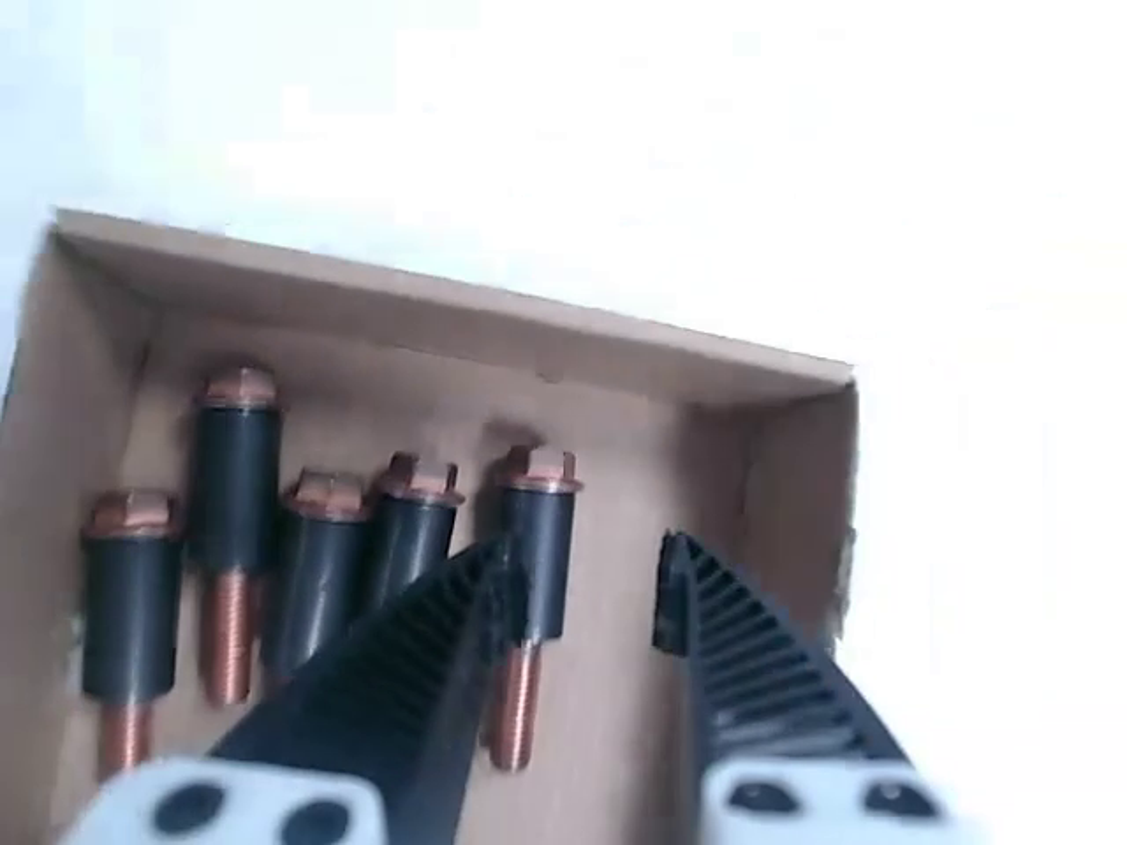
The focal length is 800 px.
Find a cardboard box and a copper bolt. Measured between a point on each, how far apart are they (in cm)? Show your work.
Cardboard box: at (717, 439), depth ~ 20.4 cm
Copper bolt: at (229, 597), depth ~ 17.4 cm
Difference in the image plane ~ 11.7 cm
Depth difference = 20.4 - 17.4 = 3.0 cm
Total distance = sqrt(difference in the image plane**2 + depth difference**2) = sqrt(11.7**2 + 3.0**2) = 12.1 cm
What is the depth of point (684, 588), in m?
0.115
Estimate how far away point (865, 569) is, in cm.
20.6
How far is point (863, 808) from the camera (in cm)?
7.5
